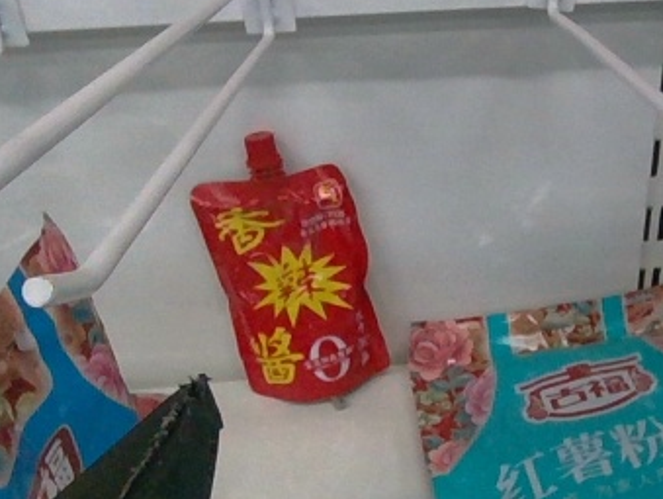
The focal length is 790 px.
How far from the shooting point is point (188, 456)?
93 millimetres

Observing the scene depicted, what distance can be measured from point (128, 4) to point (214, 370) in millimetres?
251

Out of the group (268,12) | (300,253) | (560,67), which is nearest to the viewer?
(268,12)

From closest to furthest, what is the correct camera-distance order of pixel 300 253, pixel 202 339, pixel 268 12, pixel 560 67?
pixel 268 12 → pixel 560 67 → pixel 300 253 → pixel 202 339

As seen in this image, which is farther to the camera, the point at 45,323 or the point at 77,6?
the point at 77,6

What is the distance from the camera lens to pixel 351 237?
0.488 metres

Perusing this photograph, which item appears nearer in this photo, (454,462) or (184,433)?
(184,433)

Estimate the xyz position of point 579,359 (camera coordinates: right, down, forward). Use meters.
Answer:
(0.151, 0.068, 0.466)

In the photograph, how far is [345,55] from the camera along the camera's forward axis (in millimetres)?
438

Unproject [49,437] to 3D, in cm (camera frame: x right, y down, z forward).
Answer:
(-8.4, 5.7, 25.6)

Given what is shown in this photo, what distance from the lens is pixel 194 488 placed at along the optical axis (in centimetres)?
9.5

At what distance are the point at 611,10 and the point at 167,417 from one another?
40.1 cm

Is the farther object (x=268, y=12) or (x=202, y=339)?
(x=202, y=339)

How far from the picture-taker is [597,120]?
0.459 m

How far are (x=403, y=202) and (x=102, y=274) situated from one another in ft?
1.072

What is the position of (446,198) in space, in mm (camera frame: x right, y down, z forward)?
(72, -32, 485)

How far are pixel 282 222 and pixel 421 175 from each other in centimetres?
8.8

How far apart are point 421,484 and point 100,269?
32.4cm

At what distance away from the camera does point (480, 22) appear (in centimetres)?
42.6

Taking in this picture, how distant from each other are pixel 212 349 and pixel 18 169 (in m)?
0.402

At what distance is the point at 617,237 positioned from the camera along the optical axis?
50.2 centimetres

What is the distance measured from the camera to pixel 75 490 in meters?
0.083

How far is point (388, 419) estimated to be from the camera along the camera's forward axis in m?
0.501
